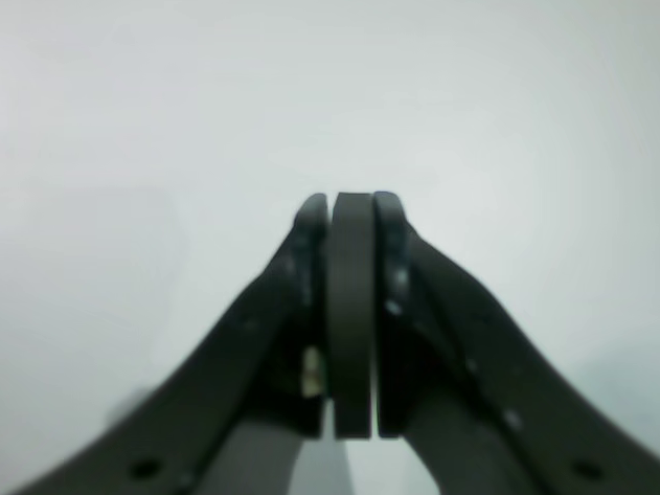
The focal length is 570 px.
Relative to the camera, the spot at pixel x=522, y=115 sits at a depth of 19.2cm.
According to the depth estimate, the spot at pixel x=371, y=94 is 19.3cm from the camera.
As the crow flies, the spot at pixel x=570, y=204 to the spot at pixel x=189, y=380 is 15.7cm.
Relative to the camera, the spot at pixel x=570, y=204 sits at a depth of 18.9cm.
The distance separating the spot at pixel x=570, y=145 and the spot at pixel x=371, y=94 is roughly 7.0cm.
